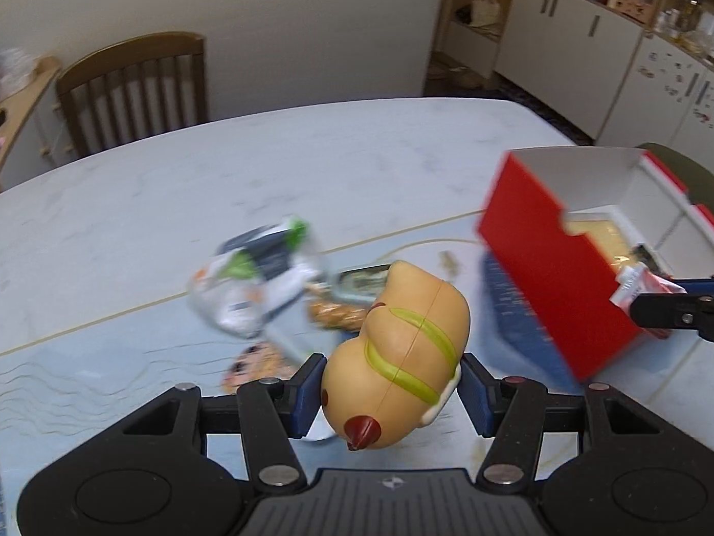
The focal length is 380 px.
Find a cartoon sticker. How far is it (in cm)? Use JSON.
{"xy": [254, 363], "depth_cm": 25.6}
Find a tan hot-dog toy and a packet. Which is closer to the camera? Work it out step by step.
Tan hot-dog toy: pixel (398, 358), depth ≈ 12.4 cm
Packet: pixel (644, 287), depth ≈ 19.4 cm
Compare the depths: 12.4 < 19.4
Closer to the camera: tan hot-dog toy
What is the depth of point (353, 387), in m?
0.122
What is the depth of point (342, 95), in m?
1.274
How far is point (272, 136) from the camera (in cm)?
48.7
